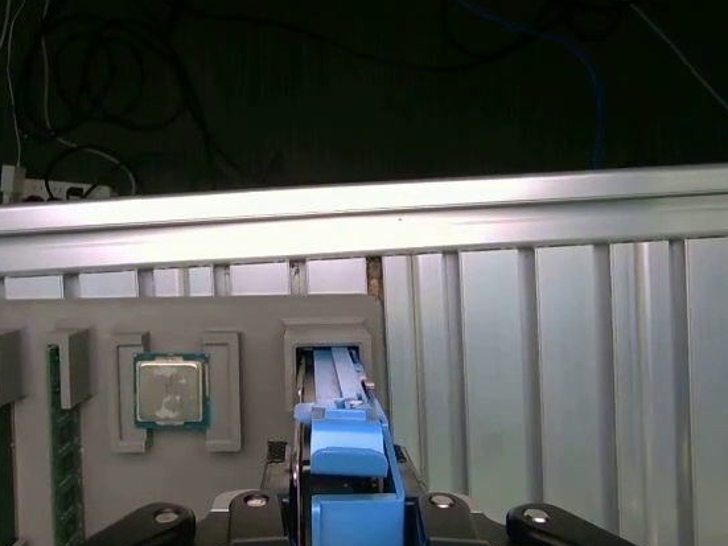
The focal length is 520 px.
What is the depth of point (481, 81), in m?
1.106
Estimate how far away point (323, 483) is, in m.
0.126
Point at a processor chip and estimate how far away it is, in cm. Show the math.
Pixel: (171, 381)
Edge pixels: (171, 354), (171, 427)
Span in the image = 427 − 354 = 73 px
Actual span ≈ 3.6 cm
Depth = focal length × actual span / span in the image = 520 × 3.6 / 73 = 25.6 cm
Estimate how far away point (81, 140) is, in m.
1.117
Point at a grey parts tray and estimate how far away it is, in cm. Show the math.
Pixel: (250, 337)
Edge pixels: (15, 434), (382, 323)
Span in the image = √((382 − 15)² + (434 − 323)²) = 383 px
Actual span ≈ 19.9 cm
Depth = focal length × actual span / span in the image = 520 × 19.9 / 383 = 27.0 cm
